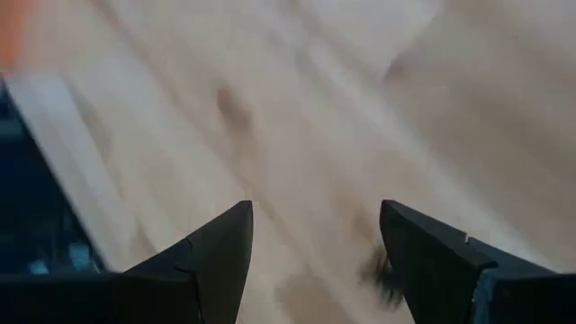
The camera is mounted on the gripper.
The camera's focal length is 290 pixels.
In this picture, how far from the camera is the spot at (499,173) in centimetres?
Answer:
11.1
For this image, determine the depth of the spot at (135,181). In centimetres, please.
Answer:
25.2
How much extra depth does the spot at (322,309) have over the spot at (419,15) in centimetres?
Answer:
4.8
